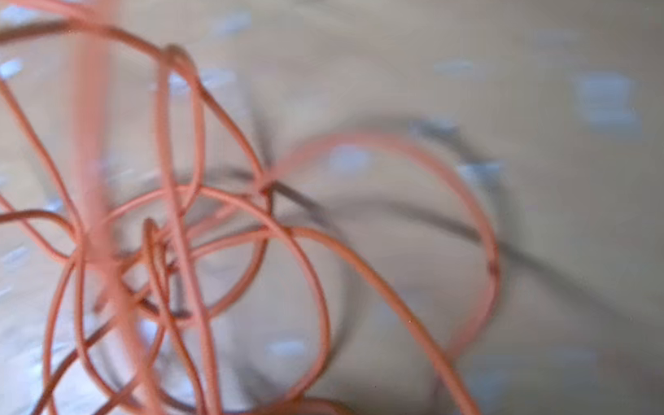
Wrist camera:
Please determine how far apart the surface at (238, 148) and the surface at (196, 111) are. Measure in inches. Reply in plain English.
Taking depth into account, the surface at (238, 148) and the surface at (196, 111) are 0.5 in apart.

Taking depth into account, what's the distance between the surface at (40, 145) and the surface at (442, 5) in inches? Reply in plain English.
The surface at (40, 145) and the surface at (442, 5) are 3.7 in apart.

Does the surface at (623, 181) lie beyond 7 in of the camera? Answer yes or no.
no

How far is the surface at (623, 181) away from the surface at (258, 159) in inches? Reply in plain English.
A string stretched from the surface at (623, 181) to the surface at (258, 159) would measure 2.5 in.

The surface at (40, 145): more than 3.2 in from the lens or not? Answer yes or no.
yes

What's the z-distance of the surface at (196, 111) from the camera in inches? Reply in plain English.
The depth of the surface at (196, 111) is 4.4 in.

